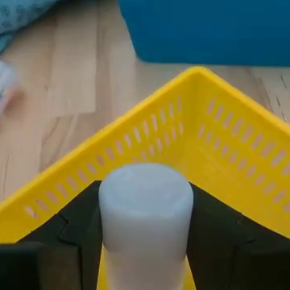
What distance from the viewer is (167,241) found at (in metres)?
0.08

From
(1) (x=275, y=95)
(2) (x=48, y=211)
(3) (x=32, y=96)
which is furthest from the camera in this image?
(3) (x=32, y=96)

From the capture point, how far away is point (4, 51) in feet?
0.91

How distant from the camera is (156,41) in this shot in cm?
22.6

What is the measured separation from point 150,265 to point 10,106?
212mm

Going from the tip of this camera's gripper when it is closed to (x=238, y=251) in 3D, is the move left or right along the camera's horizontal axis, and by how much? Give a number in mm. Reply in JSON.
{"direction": "right", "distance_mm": 22}

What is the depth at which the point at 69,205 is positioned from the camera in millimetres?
78

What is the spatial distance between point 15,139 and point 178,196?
7.18 inches

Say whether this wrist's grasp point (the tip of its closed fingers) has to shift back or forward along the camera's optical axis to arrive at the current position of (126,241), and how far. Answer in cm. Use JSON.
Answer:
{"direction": "back", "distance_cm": 2.6}

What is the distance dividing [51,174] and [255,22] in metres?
0.18

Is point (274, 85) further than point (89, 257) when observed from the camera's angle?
Yes

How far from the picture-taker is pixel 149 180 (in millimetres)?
93

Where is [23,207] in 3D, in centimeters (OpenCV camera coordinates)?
(-6.6, 3.4, 13.6)

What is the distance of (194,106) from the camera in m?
0.18

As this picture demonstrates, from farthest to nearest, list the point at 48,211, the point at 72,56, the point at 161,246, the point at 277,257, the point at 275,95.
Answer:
1. the point at 72,56
2. the point at 275,95
3. the point at 48,211
4. the point at 161,246
5. the point at 277,257

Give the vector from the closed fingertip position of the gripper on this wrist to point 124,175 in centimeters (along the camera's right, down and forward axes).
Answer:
(-0.8, -0.8, -1.5)

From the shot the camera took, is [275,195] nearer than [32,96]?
Yes

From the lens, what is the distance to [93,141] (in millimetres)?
144

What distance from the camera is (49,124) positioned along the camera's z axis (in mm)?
223

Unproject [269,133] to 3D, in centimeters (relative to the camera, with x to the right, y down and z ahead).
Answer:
(6.5, -0.6, 14.4)

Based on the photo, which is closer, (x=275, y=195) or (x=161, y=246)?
(x=161, y=246)

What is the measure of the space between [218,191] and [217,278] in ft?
0.36

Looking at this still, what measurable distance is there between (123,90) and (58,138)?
0.236 feet

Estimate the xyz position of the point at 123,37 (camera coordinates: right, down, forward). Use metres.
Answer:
(-0.023, -0.112, 0.271)

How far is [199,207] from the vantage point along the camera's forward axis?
0.09m

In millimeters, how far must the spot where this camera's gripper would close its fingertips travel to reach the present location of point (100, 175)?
59

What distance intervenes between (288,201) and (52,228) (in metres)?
0.14
